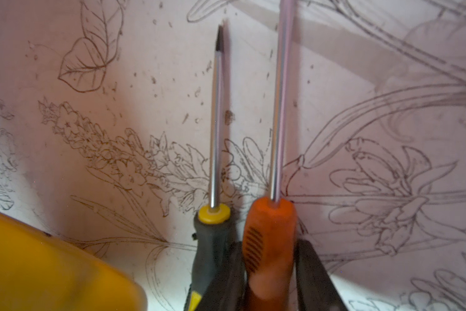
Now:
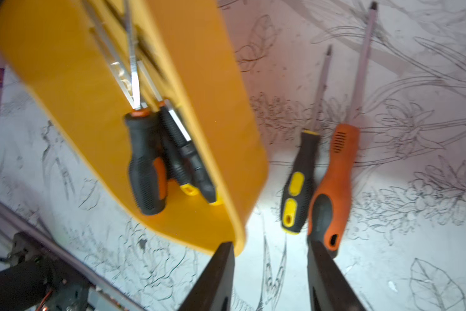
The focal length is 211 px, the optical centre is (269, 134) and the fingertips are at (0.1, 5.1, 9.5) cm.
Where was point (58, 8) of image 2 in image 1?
out of view
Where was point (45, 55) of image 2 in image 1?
out of view
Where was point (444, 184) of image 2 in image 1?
out of view
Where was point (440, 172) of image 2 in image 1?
[464, 284]
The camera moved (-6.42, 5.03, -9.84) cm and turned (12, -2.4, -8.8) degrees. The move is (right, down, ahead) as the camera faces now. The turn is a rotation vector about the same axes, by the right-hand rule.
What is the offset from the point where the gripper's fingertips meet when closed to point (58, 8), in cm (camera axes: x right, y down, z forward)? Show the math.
Match in image 1: out of view, so can't triangulate
Depth by eye: about 16.9 cm
Right of the camera: about -17.0 cm
Down from the camera: about -9.5 cm
From the fingertips = (right, down, depth) - fingertips = (-17.0, -9.5, 16.9) - (0.1, 5.1, 9.5) = (-17.1, -14.6, 7.4) cm
Between the fingers? no
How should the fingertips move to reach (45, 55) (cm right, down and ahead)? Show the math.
Match in image 1: out of view, so can't triangulate
Depth by eye: about 16.7 cm
Right of the camera: about -17.8 cm
Down from the camera: about -5.8 cm
From the fingertips = (right, down, depth) - fingertips = (-17.8, -5.8, 16.7) - (0.1, 5.1, 9.5) = (-17.9, -10.9, 7.2) cm
Between the fingers? no
